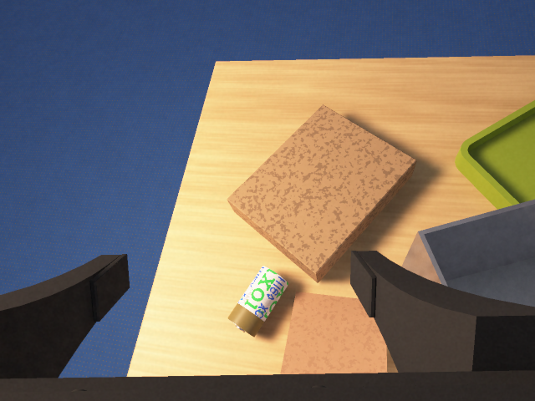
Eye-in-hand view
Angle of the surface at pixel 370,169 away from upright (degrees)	90
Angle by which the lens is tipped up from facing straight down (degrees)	28
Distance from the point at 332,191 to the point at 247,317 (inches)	4.9
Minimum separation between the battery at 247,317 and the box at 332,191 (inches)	0.7
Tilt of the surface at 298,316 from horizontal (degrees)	25
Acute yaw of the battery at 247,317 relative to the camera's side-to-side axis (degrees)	56
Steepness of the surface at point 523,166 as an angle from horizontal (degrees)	0
